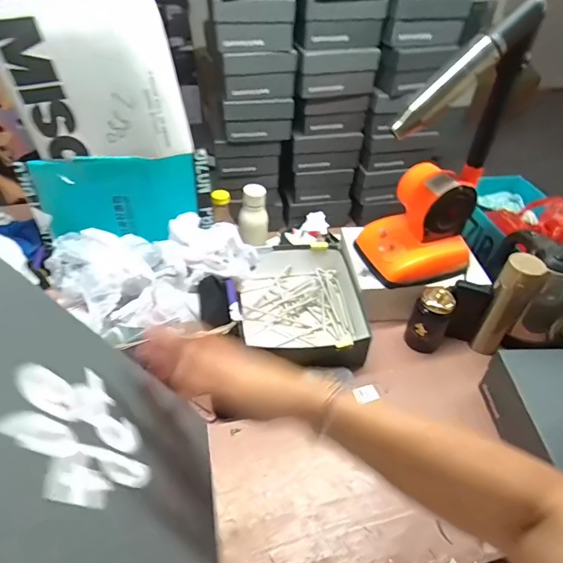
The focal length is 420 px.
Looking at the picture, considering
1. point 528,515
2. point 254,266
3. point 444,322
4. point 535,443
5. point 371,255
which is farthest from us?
point 254,266

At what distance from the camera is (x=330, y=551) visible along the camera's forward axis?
0.639 m

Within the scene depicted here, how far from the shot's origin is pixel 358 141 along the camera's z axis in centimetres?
108.4

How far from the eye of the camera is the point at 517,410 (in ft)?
2.382

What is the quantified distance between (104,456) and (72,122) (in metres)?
0.669

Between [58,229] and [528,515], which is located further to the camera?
[58,229]

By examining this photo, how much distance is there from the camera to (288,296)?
1024mm

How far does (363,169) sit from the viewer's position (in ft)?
3.737

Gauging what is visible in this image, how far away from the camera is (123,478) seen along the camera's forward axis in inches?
12.24

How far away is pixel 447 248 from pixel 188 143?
22.42 inches

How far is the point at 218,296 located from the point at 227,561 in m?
0.476

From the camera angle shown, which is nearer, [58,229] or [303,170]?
[58,229]

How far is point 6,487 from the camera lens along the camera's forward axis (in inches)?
10.95

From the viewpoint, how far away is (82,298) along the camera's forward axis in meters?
0.788

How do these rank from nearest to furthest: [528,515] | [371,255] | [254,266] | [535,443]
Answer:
1. [528,515]
2. [535,443]
3. [371,255]
4. [254,266]

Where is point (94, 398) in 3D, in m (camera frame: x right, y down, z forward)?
(-0.153, 0.096, 0.342)

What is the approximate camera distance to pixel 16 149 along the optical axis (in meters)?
1.210

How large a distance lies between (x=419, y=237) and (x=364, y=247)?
124mm

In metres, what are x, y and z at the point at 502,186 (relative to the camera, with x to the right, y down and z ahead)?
(0.620, -0.267, 1.211)

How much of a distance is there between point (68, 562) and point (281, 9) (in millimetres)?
942

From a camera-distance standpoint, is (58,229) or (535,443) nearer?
(535,443)

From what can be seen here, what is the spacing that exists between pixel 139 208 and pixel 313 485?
2.089 ft

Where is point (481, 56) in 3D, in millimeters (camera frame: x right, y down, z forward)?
(314, -352, 684)
